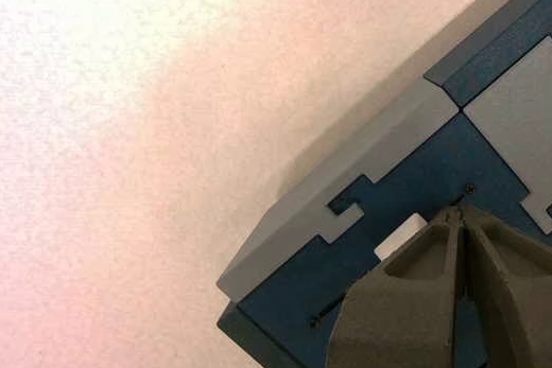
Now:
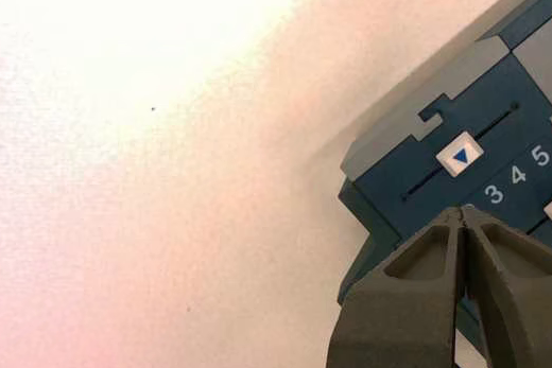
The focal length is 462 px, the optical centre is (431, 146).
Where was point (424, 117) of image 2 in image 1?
[335, 209]
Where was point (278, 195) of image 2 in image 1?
[178, 275]
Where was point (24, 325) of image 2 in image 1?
out of view
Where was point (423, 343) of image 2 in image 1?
on the gripper
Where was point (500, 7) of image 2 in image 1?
[459, 25]
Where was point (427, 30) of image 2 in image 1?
[363, 57]
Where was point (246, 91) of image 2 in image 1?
[124, 145]
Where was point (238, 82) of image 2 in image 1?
[112, 133]
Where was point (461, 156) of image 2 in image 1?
hidden
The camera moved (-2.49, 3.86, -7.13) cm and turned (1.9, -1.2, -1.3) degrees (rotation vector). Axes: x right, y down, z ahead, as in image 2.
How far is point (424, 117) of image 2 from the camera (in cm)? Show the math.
Same point in image 1: (335, 209)
Lens distortion: small
With the camera's turn undone = (335, 209) rotated by (-1.9, 1.2, 1.3) degrees = (343, 222)
Shift in y = 222 - 117 = 105 px
Pixels from centre = 222 - 146 = 76 px
Depth = (focal length × move down - pixels from centre × move ahead) / shift = (462 × 3.86 - 76 × (-7.13)) / 105 = (1783.32 - (-541.88)) / 105 = 2325.2 / 105 = 22.1 cm
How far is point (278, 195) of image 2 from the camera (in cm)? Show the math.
Same point in image 1: (178, 275)
Lens distortion: small
With the camera's turn undone = (178, 275) rotated by (-1.9, 1.2, 1.3) degrees = (185, 284)
Shift in x = 185 - 278 = -93 px
Pixels from centre = 185 - 431 = -246 px
Depth = (focal length × move right - pixels from centre × move ahead) / shift = (462 × (-2.49) - (-246) × (-7.13)) / (-93) = (-1150.38 - 1753.98) / (-93) = -2904.36 / (-93) = 31.2 cm
